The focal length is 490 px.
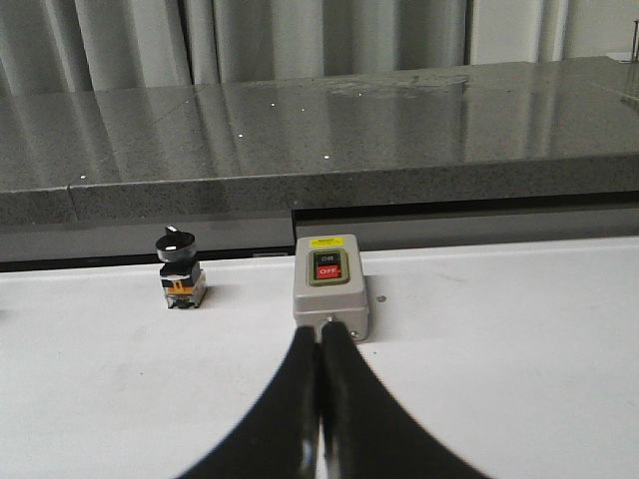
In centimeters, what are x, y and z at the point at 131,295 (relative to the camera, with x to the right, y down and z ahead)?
(-18.3, 6.7, 48.9)

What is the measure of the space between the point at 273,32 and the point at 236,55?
9.9 cm

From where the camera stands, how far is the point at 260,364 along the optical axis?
1.264 ft

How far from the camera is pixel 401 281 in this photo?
0.47m

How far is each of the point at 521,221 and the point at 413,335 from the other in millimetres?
206

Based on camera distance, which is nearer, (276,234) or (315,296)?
(315,296)

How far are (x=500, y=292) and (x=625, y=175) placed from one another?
0.18 meters

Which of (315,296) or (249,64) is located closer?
(315,296)

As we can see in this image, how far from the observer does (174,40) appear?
1.02 m

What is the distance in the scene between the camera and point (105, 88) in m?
1.07

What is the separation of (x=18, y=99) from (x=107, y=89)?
0.17m

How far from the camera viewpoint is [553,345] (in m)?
0.38

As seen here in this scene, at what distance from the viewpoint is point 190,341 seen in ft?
1.37

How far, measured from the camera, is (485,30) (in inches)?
40.28

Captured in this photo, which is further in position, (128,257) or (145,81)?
(145,81)

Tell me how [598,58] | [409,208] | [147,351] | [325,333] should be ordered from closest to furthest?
[325,333], [147,351], [409,208], [598,58]

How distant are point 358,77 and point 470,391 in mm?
784

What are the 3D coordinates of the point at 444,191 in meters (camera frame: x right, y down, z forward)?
(0.129, -0.037, 0.494)

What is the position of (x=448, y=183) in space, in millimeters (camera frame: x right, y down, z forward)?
(132, -45, 490)

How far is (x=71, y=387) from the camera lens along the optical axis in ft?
1.24

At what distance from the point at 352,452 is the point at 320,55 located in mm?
1066

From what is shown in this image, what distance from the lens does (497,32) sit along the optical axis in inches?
40.26

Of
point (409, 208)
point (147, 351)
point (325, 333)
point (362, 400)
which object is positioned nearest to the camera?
point (362, 400)
